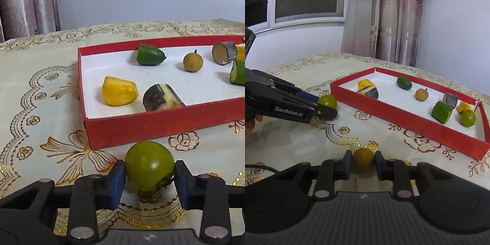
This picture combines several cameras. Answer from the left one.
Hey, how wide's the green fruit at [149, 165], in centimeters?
3.3 centimeters
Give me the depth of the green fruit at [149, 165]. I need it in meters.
0.141 meters
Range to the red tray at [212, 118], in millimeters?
221 millimeters
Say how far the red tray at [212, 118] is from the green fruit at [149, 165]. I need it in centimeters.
10.5 centimeters
